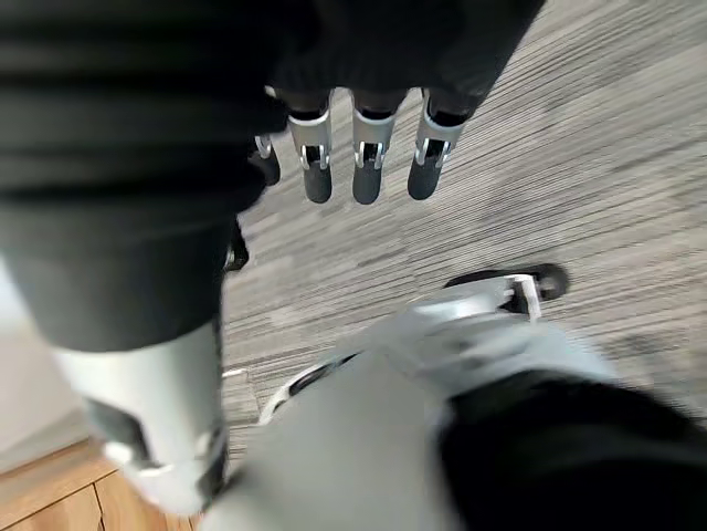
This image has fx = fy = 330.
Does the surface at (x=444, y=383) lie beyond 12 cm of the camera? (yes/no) no
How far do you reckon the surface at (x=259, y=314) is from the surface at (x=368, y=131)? 70.4 cm
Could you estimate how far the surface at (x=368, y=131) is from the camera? 13.5 cm
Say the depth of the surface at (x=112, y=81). 3.9 cm
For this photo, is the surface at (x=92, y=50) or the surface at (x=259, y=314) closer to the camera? the surface at (x=92, y=50)
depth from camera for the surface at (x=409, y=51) 6.1 cm
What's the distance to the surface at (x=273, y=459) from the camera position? 8.4 cm
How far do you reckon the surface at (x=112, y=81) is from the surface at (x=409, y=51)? 4.8 cm
